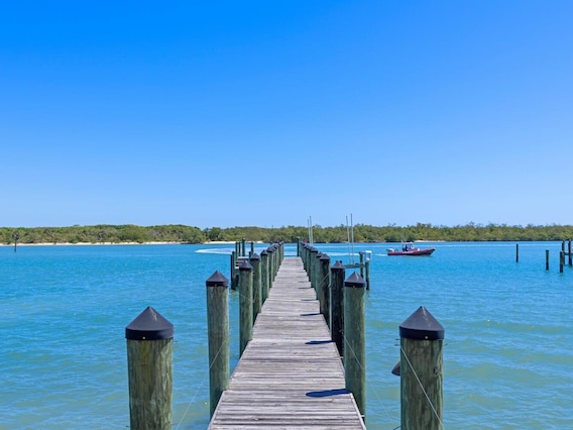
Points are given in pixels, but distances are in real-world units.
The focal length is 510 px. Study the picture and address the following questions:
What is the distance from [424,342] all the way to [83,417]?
28.1 feet

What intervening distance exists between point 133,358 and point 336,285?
253 inches

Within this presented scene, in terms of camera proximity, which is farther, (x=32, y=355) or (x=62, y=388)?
(x=32, y=355)

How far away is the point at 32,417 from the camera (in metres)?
9.85

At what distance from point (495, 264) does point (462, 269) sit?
753 centimetres

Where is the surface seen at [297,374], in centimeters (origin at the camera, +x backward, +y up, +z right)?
(-753, -236, 16)

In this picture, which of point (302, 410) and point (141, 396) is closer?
point (141, 396)

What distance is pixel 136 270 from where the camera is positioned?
1978 inches

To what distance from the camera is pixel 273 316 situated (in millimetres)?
12221

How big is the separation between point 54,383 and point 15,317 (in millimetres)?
11401

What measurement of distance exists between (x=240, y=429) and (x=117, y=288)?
29796 mm

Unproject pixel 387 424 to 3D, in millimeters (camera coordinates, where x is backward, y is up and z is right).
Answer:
(-9452, -3869, 1873)

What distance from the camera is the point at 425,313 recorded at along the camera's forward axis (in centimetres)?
357

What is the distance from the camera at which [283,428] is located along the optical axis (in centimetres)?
553

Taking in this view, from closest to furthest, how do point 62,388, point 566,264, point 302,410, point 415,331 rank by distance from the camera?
point 415,331
point 302,410
point 62,388
point 566,264

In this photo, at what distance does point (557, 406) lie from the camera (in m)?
10.3

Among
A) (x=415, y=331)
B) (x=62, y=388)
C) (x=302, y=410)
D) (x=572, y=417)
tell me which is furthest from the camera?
(x=62, y=388)

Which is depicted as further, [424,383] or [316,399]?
[316,399]

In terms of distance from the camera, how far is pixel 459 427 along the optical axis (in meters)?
9.31

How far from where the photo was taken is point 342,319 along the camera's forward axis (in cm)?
950

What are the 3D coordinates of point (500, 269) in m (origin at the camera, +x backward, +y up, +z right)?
(-47.71, -5.05, 20.00)

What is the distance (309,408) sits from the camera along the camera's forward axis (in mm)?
6145

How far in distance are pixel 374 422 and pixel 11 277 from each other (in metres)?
41.5
